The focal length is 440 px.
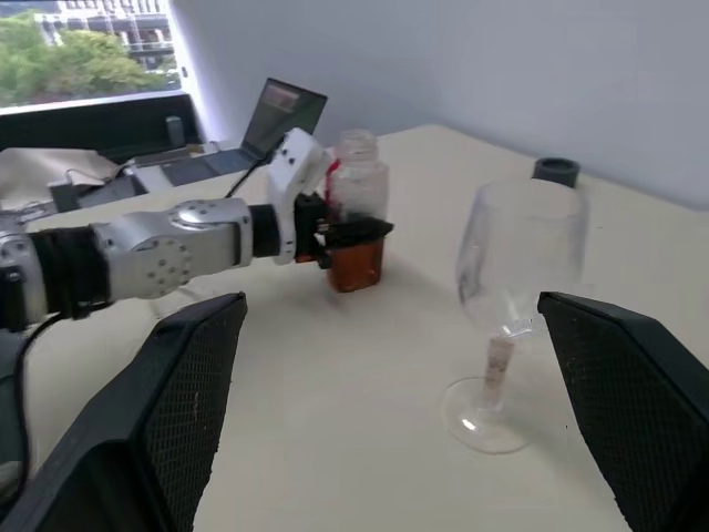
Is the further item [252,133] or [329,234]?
[252,133]

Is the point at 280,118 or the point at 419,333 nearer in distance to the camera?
the point at 419,333

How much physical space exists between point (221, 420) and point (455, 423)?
0.26 meters

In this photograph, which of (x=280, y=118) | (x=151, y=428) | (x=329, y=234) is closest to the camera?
(x=151, y=428)

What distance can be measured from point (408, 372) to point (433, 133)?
63.9cm

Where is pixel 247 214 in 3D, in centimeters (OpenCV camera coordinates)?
(-8.5, -4.1, 35.2)

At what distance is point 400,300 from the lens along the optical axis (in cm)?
43.4

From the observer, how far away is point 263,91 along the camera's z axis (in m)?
0.94

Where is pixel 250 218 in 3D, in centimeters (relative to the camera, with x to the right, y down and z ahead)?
(-8.3, -3.8, 35.6)

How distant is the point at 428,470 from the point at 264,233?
21.5cm

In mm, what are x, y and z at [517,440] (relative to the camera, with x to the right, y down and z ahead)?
(113, 120, 300)

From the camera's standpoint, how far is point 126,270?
306 mm

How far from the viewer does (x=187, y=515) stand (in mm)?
68

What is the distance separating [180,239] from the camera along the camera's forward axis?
1.058 ft

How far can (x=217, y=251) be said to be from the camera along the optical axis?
34.5 cm

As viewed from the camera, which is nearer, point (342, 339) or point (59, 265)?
point (59, 265)

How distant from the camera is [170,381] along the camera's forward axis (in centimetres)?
6.4

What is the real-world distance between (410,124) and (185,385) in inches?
35.55

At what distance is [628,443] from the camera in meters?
0.07

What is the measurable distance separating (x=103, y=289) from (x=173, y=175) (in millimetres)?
661

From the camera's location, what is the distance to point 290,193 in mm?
343

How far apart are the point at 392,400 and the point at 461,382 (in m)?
0.06

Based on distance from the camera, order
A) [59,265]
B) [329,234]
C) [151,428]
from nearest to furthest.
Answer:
[151,428], [59,265], [329,234]
